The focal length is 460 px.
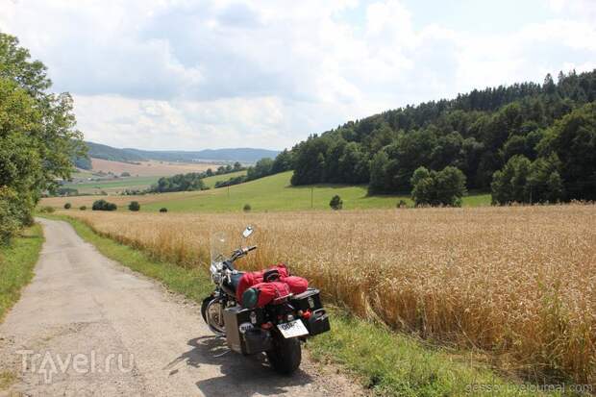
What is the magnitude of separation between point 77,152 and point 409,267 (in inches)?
1485

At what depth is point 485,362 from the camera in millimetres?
5918

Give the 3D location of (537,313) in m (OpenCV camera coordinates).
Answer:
(2.98, 1.43, 5.70)

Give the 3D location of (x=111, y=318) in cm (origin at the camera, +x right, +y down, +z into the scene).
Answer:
(-375, 242, 926)

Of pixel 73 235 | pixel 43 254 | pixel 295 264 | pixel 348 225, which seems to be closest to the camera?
pixel 295 264

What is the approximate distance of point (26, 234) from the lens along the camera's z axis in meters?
38.1

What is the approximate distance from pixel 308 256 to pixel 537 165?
61.0 m

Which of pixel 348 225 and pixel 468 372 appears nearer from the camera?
pixel 468 372

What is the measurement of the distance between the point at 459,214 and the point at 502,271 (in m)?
23.7

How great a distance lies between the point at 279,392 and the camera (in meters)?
5.43

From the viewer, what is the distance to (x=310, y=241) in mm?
12836

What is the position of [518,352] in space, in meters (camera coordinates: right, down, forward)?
(2.73, 1.91, 5.70)

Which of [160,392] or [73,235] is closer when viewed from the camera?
[160,392]

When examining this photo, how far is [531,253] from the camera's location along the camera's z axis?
8.35m

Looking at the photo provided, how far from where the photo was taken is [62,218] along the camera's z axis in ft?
223

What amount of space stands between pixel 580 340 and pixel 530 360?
2.15 feet

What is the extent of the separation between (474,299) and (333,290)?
10.5 feet

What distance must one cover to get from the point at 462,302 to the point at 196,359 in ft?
12.9

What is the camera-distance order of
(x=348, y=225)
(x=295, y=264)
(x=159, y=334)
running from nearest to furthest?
(x=159, y=334)
(x=295, y=264)
(x=348, y=225)

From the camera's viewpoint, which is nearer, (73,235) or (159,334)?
(159,334)

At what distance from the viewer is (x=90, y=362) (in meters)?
6.55

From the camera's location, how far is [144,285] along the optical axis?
43.6 ft

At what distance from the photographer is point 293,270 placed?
10.4 m
